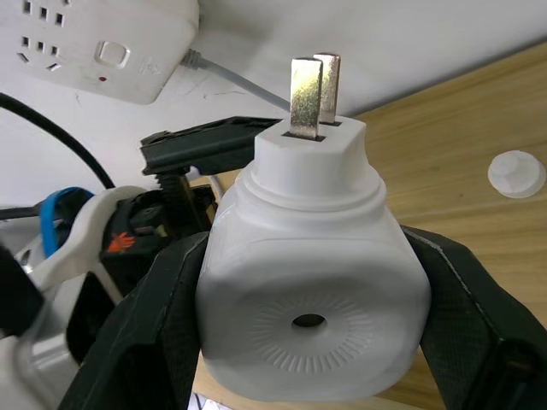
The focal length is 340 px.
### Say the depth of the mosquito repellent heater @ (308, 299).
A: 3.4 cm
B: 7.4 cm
B

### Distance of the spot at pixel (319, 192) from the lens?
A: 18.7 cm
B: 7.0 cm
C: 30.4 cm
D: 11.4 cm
B

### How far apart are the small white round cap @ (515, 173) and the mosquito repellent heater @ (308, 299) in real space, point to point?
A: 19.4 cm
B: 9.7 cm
A

